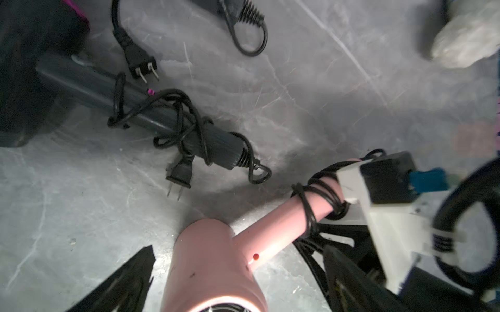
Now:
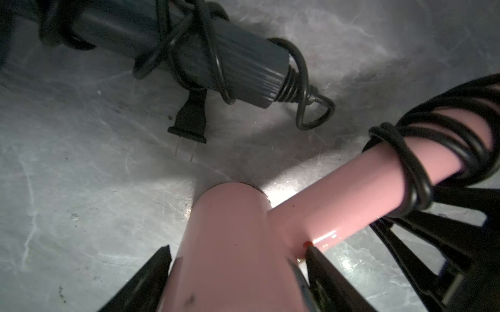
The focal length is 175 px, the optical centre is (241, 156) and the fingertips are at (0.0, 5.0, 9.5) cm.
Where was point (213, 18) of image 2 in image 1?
[205, 123]
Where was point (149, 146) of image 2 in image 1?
[148, 188]
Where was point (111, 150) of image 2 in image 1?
[119, 189]
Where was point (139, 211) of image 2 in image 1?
[129, 238]
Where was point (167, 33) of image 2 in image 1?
[181, 132]
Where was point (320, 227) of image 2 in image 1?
[263, 245]
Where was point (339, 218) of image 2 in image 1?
[273, 239]
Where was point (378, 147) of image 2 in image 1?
[294, 197]
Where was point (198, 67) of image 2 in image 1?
[193, 147]
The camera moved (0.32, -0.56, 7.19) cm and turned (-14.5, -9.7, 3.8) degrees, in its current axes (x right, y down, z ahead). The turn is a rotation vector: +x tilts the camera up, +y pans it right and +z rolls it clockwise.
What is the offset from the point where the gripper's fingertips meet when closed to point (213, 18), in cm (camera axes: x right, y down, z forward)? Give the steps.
Same point in image 1: (205, 123)
Lens distortion: small, but non-square pixels can throw off triangulation
Estimated depth ≈ 8.4 cm
Right of the camera ≈ -1.3 cm
Down from the camera ≈ -6.3 cm
Offset = (right, down, depth) - fingertips = (-1.3, -6.3, 8.4) - (0.0, 5.0, 9.5) = (-1.3, -11.3, -1.1) cm
If I closed now, would that point be between the fingertips? no
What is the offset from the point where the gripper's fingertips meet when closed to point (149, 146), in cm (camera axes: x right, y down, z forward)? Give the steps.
Same point in image 1: (148, 188)
Lens distortion: small
Without the rotation = (148, 188) rotated by (14.5, 9.7, -3.8) degrees = (185, 147)
Parallax in x = 185 - 149 = 36 px
Pixels from centre = 185 - 241 = -56 px
Depth = (focal length × move right - pixels from centre × move ahead) / parallax = (175 × 0.32 - (-56) × 7.19) / 36 = (56 - (-402.64)) / 36 = 458.64 / 36 = 12.7 cm
Right of the camera = (x - centre x) × depth / focal length = (149 - 241) × 12.7 / 175 = -6.7 cm
Down from the camera = (y - centre y) × depth / focal length = (146 - 156) × 12.7 / 175 = -0.7 cm
Offset = (right, down, depth) - fingertips = (-6.7, -0.7, 12.7) - (0.0, 5.0, 9.5) = (-6.7, -5.7, 3.2) cm
If I closed now, would that point be between the fingertips? no
